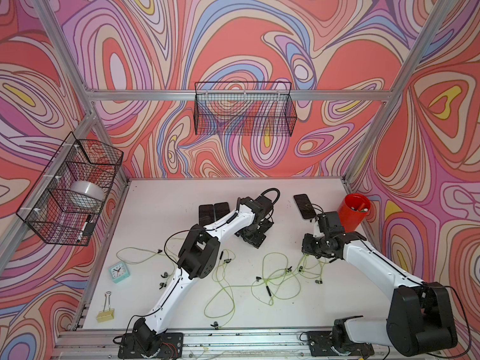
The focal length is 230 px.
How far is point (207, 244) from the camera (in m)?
0.607
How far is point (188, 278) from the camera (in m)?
0.629
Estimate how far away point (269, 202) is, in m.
0.854
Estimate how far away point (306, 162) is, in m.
1.203
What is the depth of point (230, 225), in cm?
66.9
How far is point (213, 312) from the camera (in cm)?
81.7
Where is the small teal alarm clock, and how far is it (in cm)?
(120, 271), 89.3 cm
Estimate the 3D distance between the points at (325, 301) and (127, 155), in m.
1.081
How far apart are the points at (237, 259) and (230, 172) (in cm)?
49.7
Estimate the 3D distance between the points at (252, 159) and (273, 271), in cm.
56.1
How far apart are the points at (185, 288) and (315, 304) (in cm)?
49.7
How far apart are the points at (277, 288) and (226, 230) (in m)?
0.372
